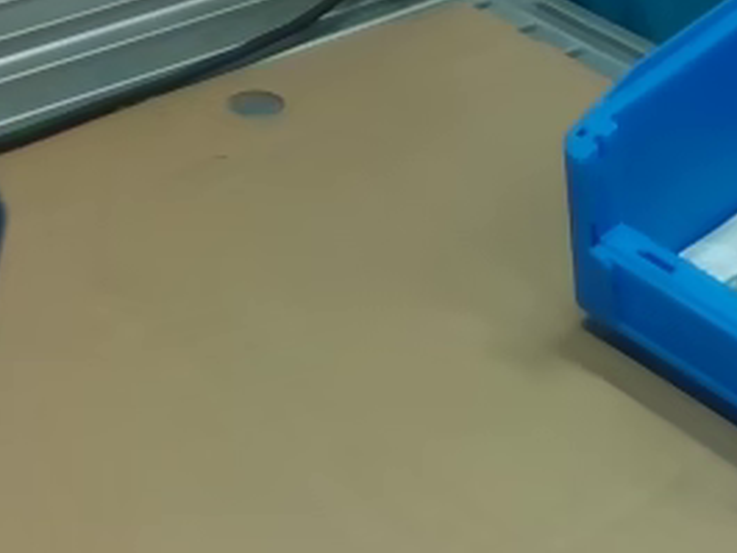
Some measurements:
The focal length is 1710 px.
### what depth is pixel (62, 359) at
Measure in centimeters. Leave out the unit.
76.0

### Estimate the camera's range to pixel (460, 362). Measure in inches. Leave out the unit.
30.0

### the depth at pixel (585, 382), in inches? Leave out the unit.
29.5

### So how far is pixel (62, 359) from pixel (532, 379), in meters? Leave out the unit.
0.204

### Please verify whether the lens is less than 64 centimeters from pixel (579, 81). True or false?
false

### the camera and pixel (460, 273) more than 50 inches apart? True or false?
false

